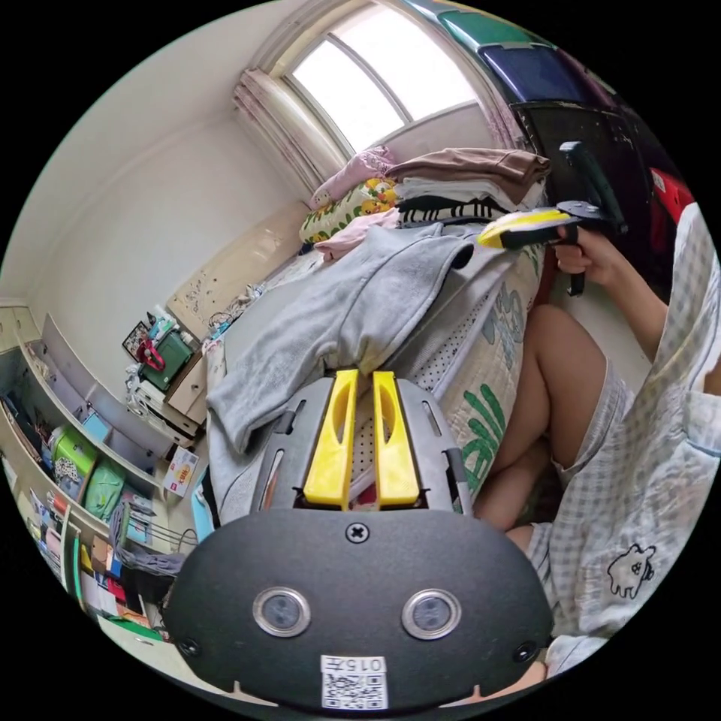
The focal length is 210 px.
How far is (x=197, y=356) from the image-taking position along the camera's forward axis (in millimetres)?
2378

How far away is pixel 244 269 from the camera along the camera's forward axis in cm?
311.3

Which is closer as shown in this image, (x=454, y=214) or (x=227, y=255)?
(x=454, y=214)

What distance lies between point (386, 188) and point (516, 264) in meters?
2.327

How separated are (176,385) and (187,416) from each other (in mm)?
454

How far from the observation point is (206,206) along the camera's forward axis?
7.998ft

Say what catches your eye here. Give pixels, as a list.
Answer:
- bed cover (496,390)
- white sticker (354,682)

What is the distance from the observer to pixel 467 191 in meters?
0.608

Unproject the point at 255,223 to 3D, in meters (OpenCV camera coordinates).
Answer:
(-1.985, -2.654, 3.075)

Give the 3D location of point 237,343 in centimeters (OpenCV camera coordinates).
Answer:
(-81.4, -14.9, 122.9)

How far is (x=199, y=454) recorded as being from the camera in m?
2.303

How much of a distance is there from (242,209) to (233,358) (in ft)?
12.292

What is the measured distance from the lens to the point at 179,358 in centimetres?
239.3

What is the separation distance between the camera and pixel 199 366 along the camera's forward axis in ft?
7.530

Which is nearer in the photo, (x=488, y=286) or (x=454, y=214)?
(x=488, y=286)

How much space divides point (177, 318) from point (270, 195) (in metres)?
2.875

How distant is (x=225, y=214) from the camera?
2.704m

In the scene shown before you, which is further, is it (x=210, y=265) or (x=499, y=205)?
(x=210, y=265)
